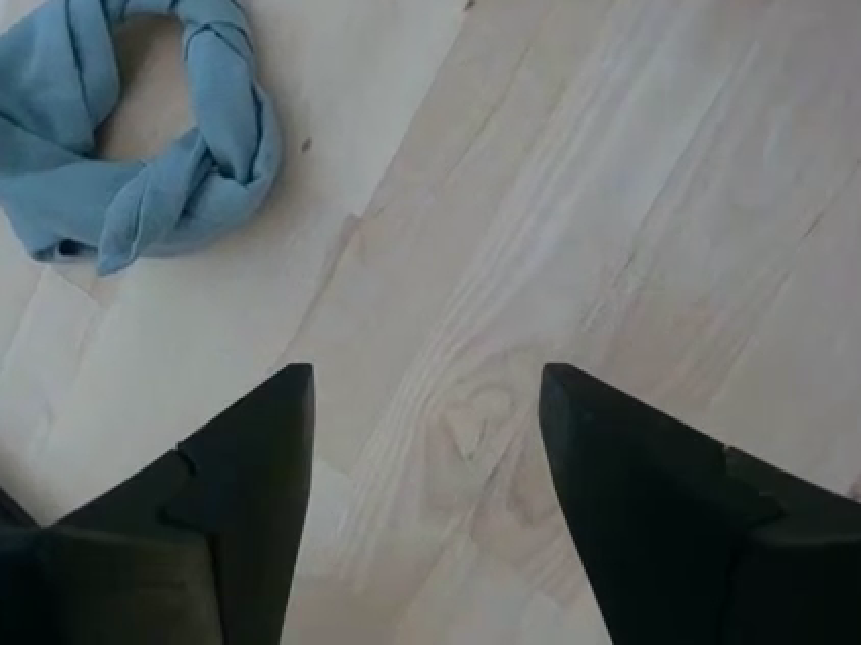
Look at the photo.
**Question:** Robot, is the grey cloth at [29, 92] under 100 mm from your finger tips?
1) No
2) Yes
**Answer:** 1)

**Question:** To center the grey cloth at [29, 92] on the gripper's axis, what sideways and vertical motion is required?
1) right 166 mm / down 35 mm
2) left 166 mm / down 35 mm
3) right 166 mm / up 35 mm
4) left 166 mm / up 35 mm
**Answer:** 4)

